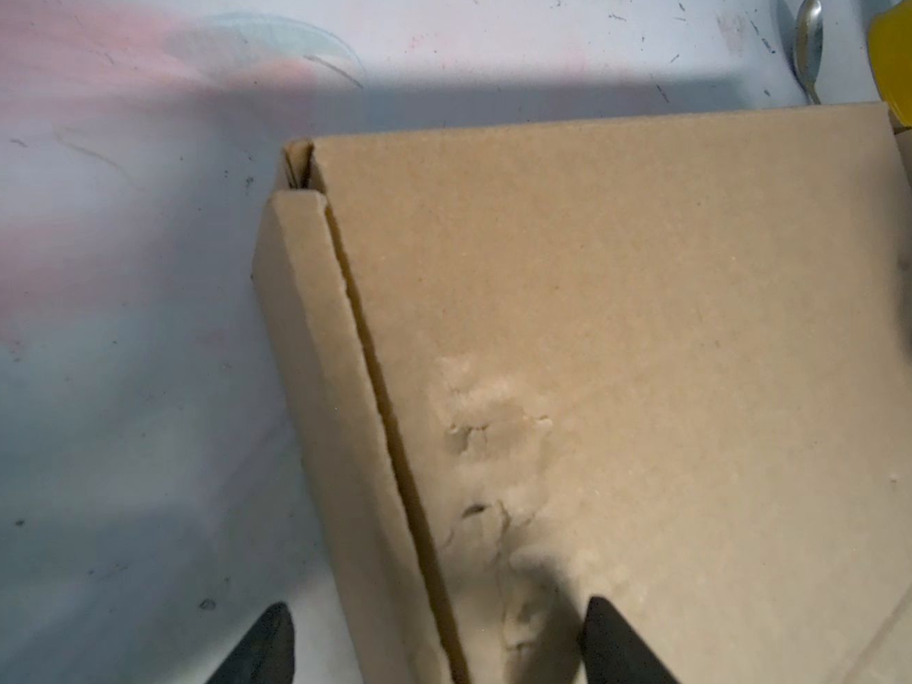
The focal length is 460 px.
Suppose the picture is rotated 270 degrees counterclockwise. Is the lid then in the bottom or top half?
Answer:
bottom
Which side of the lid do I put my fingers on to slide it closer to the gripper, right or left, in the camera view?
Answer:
right
